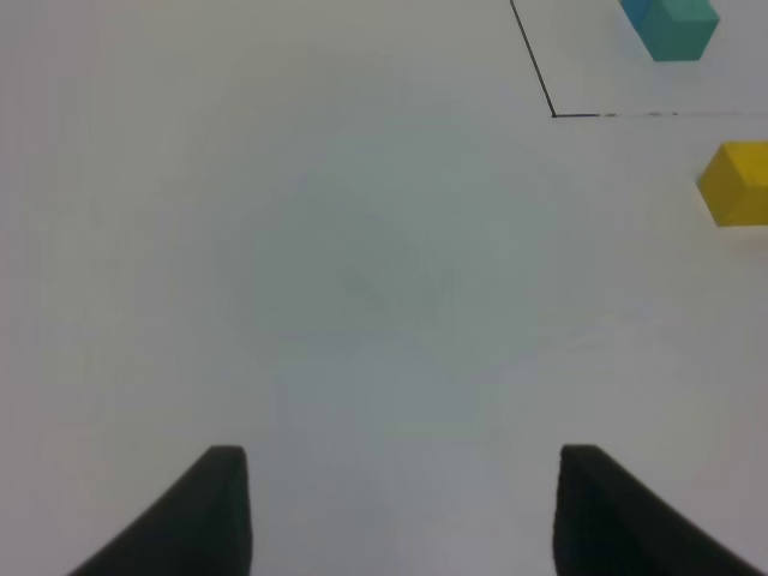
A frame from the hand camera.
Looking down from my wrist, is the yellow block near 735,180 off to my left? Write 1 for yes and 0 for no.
0
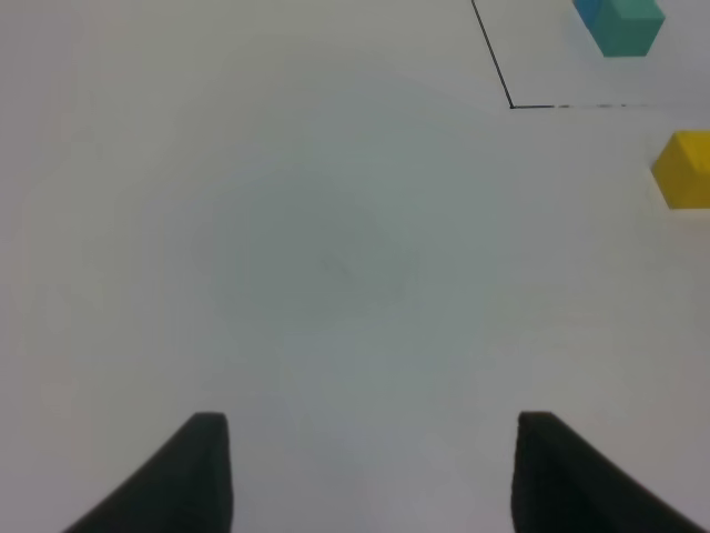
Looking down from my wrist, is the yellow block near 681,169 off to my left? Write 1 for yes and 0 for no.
0
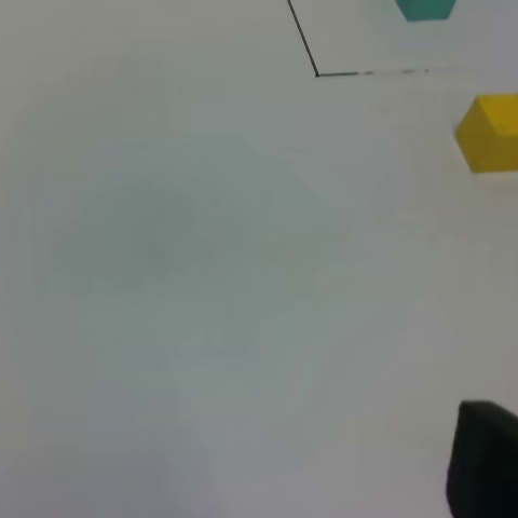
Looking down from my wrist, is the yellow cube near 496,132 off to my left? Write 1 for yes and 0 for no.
0
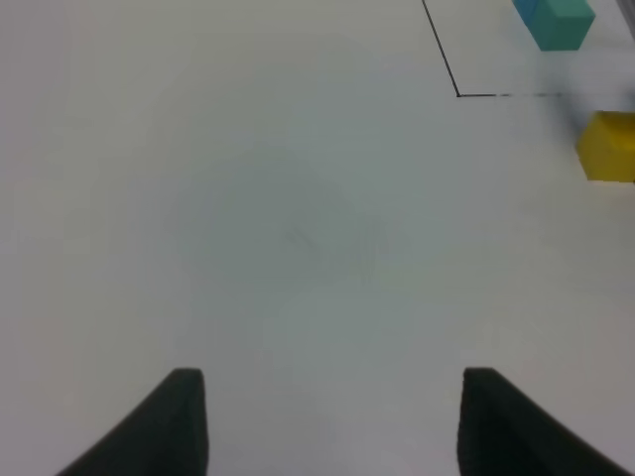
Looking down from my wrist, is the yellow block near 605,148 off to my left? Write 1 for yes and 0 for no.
0
